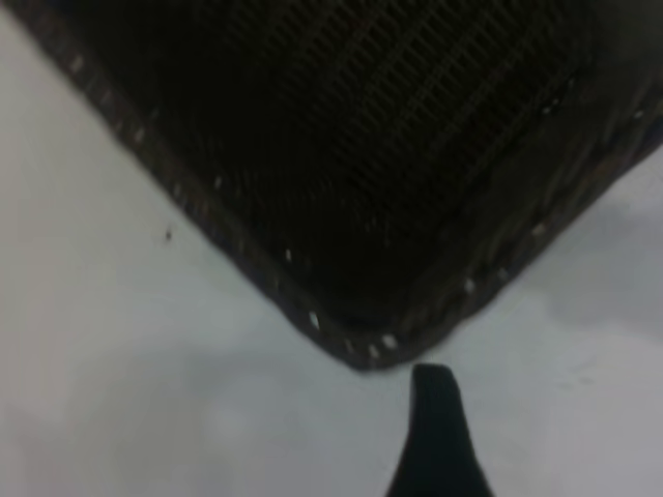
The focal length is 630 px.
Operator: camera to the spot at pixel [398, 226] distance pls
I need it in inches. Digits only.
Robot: 12.4
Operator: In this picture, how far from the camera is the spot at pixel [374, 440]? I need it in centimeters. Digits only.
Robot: 33.7
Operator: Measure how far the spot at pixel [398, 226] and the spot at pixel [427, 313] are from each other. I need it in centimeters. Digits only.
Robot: 11.5
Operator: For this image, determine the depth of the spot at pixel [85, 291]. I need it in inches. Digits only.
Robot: 15.7
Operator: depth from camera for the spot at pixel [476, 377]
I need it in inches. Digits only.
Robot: 12.3
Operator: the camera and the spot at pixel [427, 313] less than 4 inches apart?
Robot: no
